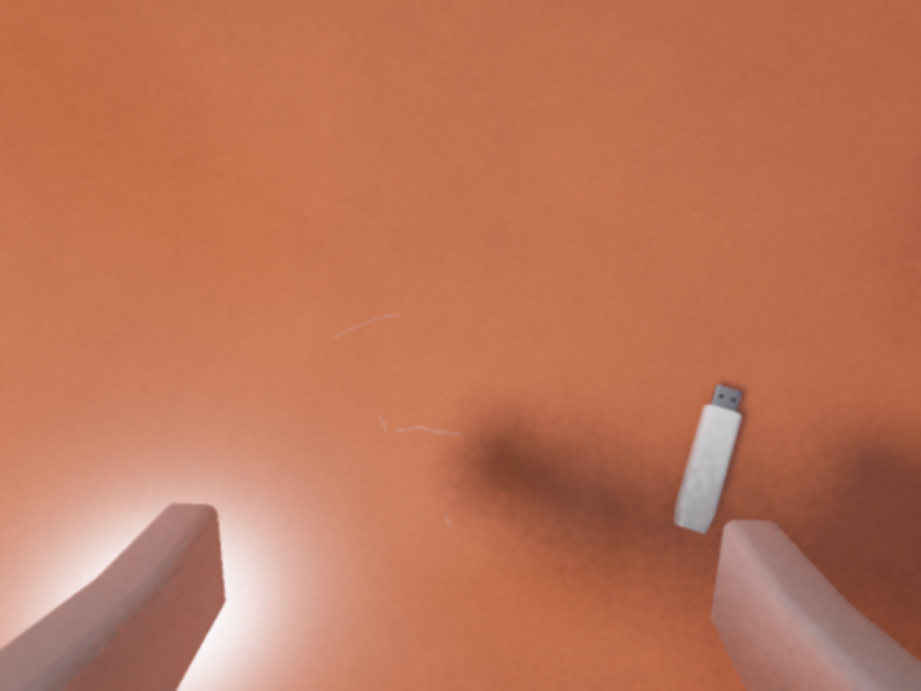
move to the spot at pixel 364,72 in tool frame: left: 4 centimetres, then up: 10 centimetres, then forward: 14 centimetres
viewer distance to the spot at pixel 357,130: 23 centimetres
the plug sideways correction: right: 7 centimetres
